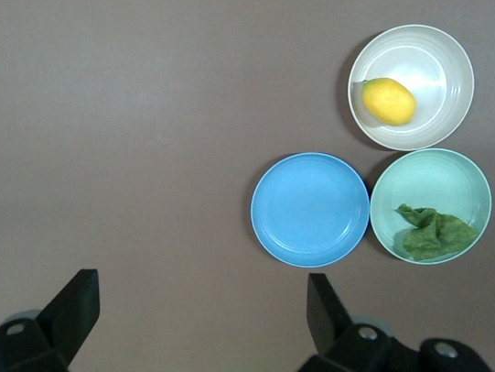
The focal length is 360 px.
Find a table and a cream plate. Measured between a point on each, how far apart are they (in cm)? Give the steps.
Table: at (202, 298), depth ≈ 64.7 cm
Cream plate: at (435, 60), depth ≈ 56.9 cm
Difference in the image plane ≈ 56.3 cm
Depth difference = 64.7 − 56.9 = 7.8 cm
Distance = √(difference in the image plane² + depth difference²) = √(56.3² + 7.8²) = 56.8 cm
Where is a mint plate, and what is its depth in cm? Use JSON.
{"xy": [435, 175], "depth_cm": 59.5}
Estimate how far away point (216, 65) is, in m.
0.59
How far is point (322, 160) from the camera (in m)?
0.59
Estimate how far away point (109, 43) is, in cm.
59.7
